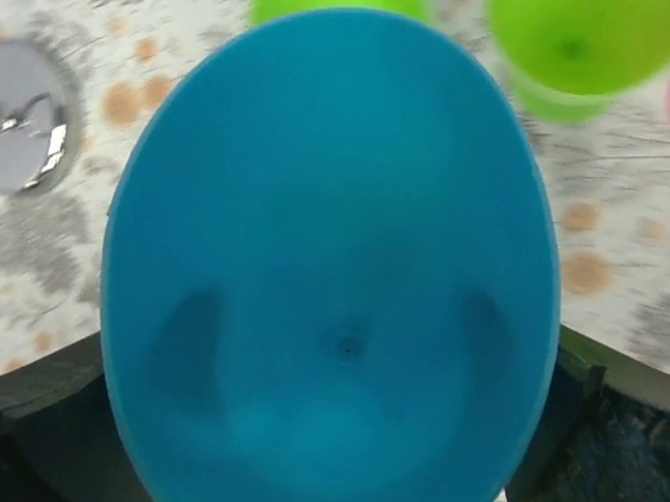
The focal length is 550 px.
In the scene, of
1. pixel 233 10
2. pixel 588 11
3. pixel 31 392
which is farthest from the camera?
pixel 233 10

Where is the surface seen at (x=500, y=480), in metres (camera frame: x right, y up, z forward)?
(0.024, -0.033, 0.079)

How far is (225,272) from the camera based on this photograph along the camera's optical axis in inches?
4.50

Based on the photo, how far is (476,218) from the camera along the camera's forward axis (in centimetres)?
10.3

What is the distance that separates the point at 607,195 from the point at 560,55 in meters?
0.163

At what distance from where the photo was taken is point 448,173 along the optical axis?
10.7cm

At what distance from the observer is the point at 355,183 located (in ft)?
0.385

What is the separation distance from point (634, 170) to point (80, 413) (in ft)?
1.235

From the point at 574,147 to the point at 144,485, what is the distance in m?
0.359

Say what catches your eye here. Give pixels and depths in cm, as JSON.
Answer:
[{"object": "blue bowl", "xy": [338, 293], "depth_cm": 12.4}]

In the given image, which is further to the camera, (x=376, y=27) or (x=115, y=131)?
(x=115, y=131)

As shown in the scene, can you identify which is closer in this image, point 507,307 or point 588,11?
point 507,307

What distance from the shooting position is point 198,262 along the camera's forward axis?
0.109 metres

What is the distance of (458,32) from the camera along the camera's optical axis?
0.380 metres

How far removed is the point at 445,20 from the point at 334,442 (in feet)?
1.145

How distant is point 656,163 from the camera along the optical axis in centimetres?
35.1

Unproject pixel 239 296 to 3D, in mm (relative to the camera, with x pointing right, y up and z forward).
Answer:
(-20, -10, 117)

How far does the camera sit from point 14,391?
76 millimetres
